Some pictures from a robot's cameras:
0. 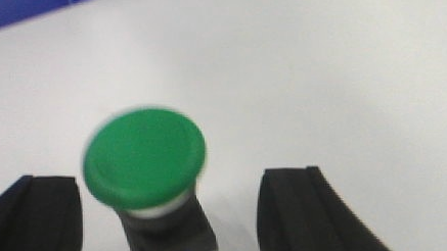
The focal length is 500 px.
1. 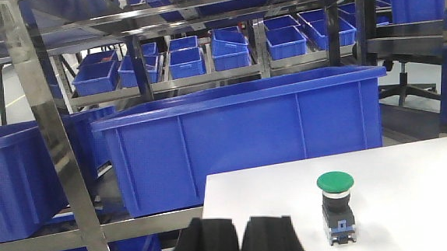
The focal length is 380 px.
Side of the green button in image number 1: right.
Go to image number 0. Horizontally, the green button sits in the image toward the left.
